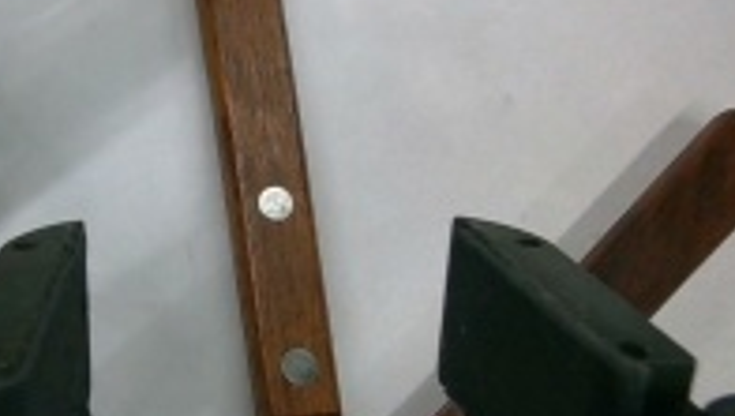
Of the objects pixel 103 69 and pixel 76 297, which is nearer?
pixel 76 297

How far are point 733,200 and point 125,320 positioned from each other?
0.368 feet

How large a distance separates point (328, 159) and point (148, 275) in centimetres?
4.0

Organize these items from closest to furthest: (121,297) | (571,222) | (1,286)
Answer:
(1,286) < (121,297) < (571,222)

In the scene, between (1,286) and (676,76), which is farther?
(676,76)

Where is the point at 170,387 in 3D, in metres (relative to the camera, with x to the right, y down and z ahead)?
(-0.033, 0.030, 0.132)

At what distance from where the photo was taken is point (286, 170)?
140 millimetres

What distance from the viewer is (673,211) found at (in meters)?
0.159

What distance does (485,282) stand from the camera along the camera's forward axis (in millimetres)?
93

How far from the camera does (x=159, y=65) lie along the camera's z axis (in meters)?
0.149

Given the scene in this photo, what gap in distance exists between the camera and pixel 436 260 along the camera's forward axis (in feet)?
0.504

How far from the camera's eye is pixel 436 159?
160mm

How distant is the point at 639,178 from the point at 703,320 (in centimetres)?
2.9

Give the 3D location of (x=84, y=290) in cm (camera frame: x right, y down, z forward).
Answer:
(-3.5, 1.0, 9.6)

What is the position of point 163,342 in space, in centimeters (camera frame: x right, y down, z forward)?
(-3.5, 2.3, 13.4)

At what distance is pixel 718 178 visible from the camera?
164 mm

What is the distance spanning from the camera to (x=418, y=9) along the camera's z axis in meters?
0.169

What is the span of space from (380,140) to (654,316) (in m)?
0.060

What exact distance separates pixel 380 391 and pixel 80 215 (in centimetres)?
6.1

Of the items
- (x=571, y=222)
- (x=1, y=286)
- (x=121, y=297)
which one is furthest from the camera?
(x=571, y=222)

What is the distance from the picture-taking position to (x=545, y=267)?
90 millimetres

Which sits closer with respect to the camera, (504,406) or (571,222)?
(504,406)
